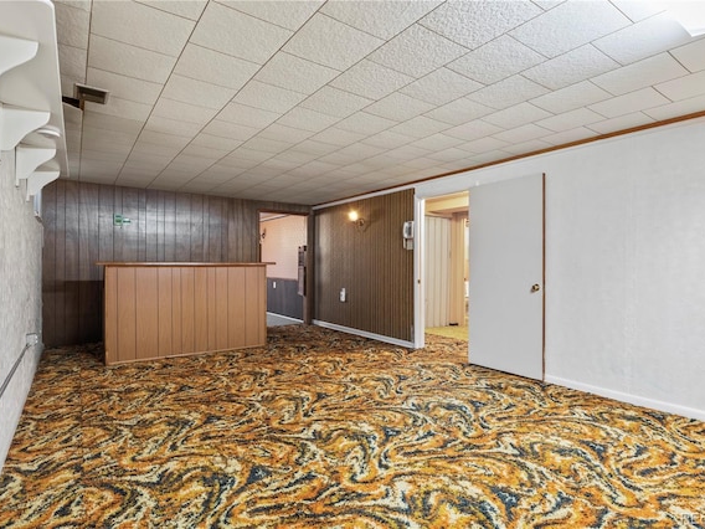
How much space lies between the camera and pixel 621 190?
11.7 ft

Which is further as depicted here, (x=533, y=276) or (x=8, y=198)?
(x=533, y=276)

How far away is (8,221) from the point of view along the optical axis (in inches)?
96.9

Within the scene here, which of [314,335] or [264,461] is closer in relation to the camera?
[264,461]

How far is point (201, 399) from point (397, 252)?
3396 mm

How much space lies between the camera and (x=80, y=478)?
2264mm

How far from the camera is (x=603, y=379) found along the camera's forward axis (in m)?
3.66

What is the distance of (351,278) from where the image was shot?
6.98m

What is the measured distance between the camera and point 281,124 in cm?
349

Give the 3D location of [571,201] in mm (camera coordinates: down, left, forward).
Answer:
(-586, -2052, 3907)

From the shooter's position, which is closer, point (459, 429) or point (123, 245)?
point (459, 429)

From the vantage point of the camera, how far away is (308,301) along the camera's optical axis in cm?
796

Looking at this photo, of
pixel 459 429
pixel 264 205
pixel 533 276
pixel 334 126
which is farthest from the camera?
pixel 264 205

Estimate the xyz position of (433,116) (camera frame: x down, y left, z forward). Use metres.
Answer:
(-1.14, -0.63, 3.25)

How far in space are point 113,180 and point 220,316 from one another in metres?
2.46

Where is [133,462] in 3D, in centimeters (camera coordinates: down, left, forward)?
(112, 124, 243)

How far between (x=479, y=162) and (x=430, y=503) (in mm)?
3630

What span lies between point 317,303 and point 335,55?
592 centimetres

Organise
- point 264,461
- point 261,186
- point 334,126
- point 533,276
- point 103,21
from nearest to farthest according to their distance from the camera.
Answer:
point 103,21, point 264,461, point 334,126, point 533,276, point 261,186

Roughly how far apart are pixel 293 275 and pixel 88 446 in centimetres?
625

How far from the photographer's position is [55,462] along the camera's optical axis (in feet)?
8.02

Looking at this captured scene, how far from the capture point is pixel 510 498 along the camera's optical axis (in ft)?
6.73

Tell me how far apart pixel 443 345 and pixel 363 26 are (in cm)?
466
